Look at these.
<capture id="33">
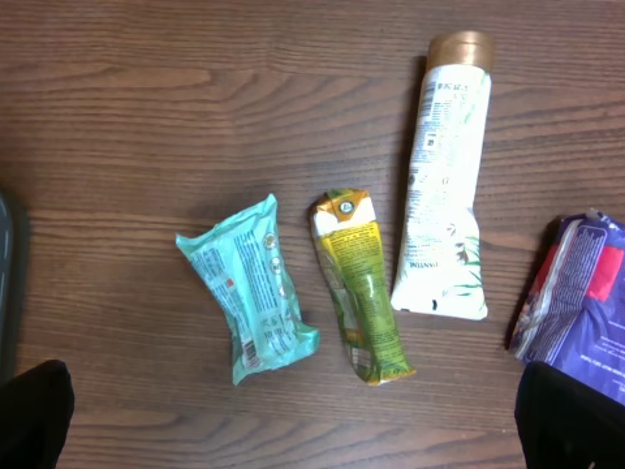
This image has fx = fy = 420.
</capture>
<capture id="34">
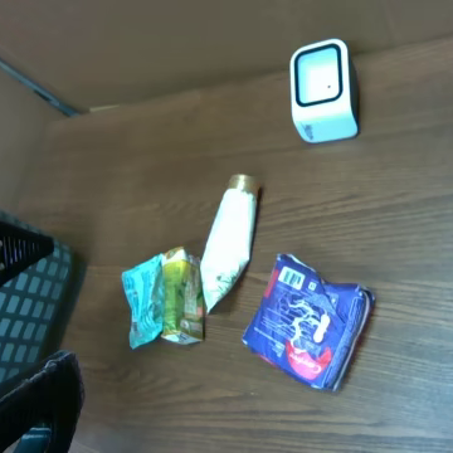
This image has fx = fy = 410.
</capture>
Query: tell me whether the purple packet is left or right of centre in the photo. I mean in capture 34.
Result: right
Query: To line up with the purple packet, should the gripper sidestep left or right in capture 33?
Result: right
